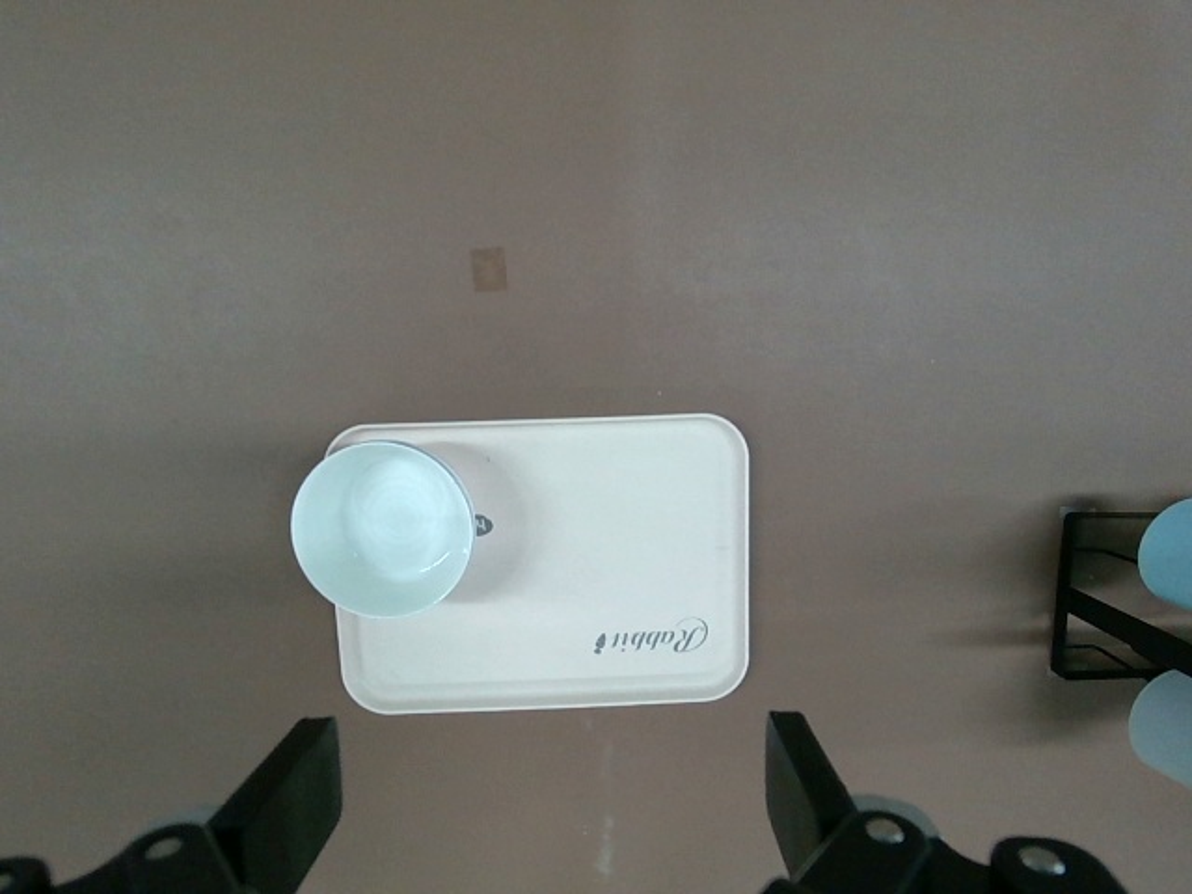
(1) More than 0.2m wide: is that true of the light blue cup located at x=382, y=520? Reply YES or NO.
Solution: NO
